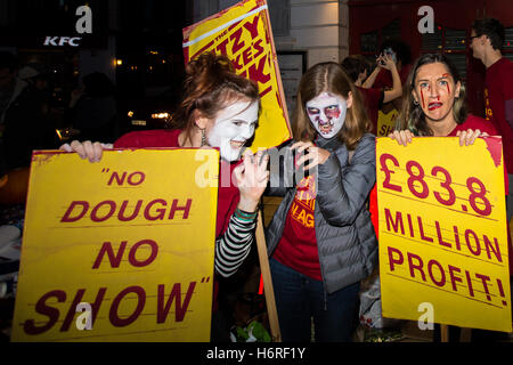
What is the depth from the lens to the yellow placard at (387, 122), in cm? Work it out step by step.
Edges: (381, 110), (381, 136)
Physical span parallel to the image plane ≈ 26.1 cm
Span in pixels = 136 - 110 = 26 px
Focal length ≈ 460 px
Depth = focal length · physical span / span in pixels = 460 · 26.1 / 26 = 461.8 cm
